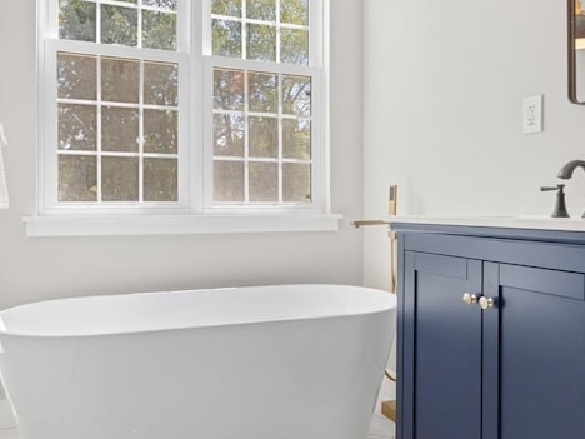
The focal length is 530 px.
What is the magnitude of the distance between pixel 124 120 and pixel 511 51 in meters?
1.88

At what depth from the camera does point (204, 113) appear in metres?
2.90

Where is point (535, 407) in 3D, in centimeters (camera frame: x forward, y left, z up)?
(119, -54, -42)

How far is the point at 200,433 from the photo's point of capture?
1.93m

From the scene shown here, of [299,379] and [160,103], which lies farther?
[160,103]

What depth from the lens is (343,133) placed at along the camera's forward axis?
3153 millimetres

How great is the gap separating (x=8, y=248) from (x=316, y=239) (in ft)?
5.22

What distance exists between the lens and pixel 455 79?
237 cm

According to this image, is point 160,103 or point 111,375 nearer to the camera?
point 111,375

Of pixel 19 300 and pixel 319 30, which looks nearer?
pixel 19 300

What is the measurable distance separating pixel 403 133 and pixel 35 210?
1863mm

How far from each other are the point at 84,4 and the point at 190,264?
1.45 m

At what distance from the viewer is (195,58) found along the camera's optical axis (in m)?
2.89

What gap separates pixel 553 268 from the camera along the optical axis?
3.83 ft

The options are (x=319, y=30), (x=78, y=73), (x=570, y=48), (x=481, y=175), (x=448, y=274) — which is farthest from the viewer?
(x=319, y=30)

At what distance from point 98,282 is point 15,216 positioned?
49 cm

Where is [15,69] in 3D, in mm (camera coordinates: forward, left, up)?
(2507, 1311, 711)

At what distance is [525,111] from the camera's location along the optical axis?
1999mm

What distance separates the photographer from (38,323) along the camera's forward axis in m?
2.33

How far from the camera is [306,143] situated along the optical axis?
3190 millimetres

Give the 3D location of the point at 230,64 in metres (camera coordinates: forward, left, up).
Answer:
(2.98, 0.35, 0.87)

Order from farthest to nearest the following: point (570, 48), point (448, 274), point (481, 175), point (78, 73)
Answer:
point (78, 73) > point (481, 175) > point (570, 48) > point (448, 274)

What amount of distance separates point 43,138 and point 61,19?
63 cm
